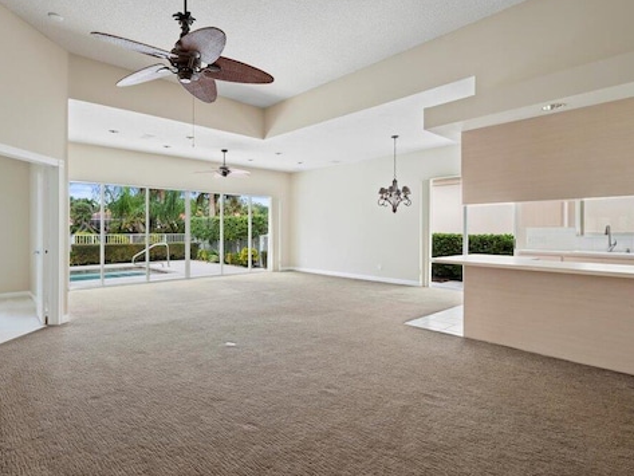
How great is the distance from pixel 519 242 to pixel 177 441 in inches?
260

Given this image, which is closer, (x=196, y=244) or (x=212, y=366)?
(x=212, y=366)

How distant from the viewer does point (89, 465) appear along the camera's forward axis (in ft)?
6.72

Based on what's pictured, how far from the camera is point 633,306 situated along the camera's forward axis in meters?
3.81

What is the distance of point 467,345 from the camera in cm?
457

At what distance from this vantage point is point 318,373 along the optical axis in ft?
11.5

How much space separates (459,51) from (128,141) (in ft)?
20.3

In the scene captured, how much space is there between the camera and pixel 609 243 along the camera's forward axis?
6.25 m

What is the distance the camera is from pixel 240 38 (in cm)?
460

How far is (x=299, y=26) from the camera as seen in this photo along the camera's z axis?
438 centimetres

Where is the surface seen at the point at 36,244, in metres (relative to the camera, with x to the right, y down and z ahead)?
(-4.13, 0.10, 5.42)

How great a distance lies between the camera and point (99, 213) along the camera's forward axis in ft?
26.6

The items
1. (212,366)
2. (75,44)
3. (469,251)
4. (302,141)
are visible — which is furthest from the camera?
(469,251)

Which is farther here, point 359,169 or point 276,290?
point 359,169

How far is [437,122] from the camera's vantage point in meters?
4.62

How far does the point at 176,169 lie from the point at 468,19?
7076 mm

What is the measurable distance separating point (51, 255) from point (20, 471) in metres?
3.62

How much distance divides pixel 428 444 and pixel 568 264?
2840mm

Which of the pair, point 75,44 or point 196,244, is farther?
point 196,244

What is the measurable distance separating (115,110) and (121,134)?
1632mm

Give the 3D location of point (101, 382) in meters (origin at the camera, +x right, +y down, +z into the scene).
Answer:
(-1.81, 1.21, 3.14)

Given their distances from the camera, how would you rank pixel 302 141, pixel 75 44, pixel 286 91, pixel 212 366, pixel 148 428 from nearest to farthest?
1. pixel 148 428
2. pixel 212 366
3. pixel 75 44
4. pixel 286 91
5. pixel 302 141

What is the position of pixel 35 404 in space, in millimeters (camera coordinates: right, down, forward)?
(-2059, 1213, 2714)
